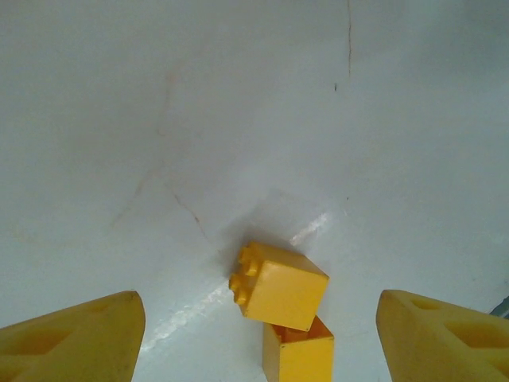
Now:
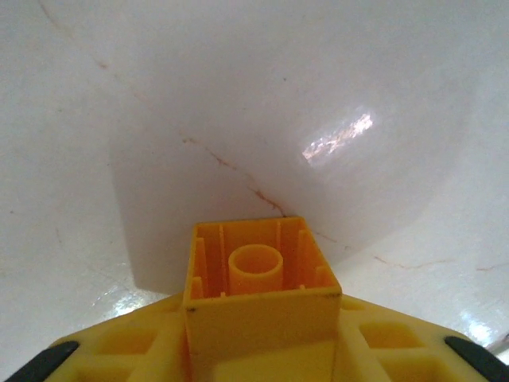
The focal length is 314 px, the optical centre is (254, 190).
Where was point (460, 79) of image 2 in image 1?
[360, 250]
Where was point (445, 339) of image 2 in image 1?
on the gripper
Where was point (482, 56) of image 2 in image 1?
[367, 241]
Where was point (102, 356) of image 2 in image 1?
on the gripper
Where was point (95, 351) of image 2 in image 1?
on the gripper
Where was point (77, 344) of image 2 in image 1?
on the gripper
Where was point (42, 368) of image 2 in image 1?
on the gripper
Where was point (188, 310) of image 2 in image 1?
on the gripper
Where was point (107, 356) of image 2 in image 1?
on the gripper
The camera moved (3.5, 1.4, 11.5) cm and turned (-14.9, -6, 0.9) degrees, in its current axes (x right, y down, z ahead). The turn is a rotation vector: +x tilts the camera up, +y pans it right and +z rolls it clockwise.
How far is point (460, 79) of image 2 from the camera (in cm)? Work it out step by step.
In image 1: (360, 250)
Lens distortion: small
Corrected for the turn = (360, 250) rotated by (14.9, 6, -0.9) degrees = (397, 166)
Parallax in y = 166 - 79 = 87 px
Pixels from centre = 166 - 190 = -24 px
Depth = (focal length * move down - pixels from centre * move ahead) / parallax = (314 * 1.4 - (-24) * 11.5) / 87 = (439.6 - (-276)) / 87 = 715.6 / 87 = 8.2 cm
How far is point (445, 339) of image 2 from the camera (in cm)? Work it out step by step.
In image 1: it moves with the camera, so can't triangulate
Depth ≈ 6.3 cm
